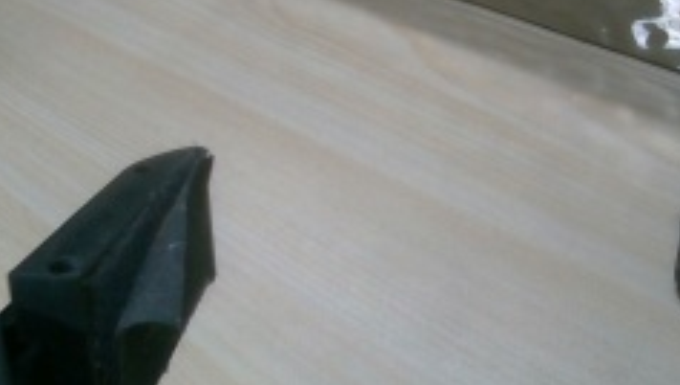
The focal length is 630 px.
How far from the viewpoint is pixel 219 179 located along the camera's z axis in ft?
0.767

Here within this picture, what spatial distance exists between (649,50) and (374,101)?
0.337 feet

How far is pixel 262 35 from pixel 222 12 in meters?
0.032

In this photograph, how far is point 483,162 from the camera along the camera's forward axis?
0.211 meters

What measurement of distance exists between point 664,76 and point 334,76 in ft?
0.415

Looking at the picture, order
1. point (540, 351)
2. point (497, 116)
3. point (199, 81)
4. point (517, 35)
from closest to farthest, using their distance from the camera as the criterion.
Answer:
point (540, 351) → point (497, 116) → point (517, 35) → point (199, 81)

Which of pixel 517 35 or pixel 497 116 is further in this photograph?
pixel 517 35

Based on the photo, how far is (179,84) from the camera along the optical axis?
0.895ft

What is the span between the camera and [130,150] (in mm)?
253

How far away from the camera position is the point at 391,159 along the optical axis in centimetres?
22.1

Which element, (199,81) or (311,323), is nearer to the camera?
(311,323)

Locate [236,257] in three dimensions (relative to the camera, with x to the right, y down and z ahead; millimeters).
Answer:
(-33, 21, 212)

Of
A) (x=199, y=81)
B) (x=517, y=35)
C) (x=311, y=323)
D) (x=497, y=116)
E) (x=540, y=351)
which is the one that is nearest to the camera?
(x=540, y=351)

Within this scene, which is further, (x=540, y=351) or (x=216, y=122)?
(x=216, y=122)

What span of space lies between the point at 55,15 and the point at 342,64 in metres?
0.169

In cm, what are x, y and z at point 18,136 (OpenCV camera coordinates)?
(-13.6, -2.4, 27.4)

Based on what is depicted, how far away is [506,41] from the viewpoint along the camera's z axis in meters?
0.245

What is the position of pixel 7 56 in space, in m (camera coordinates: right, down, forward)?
(-0.164, -0.068, 0.315)

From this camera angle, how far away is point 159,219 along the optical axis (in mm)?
82

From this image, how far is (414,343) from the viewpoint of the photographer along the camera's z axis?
18.0 centimetres

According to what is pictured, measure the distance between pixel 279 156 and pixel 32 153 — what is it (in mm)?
108

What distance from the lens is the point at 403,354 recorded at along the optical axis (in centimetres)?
17.9

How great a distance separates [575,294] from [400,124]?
3.48 inches
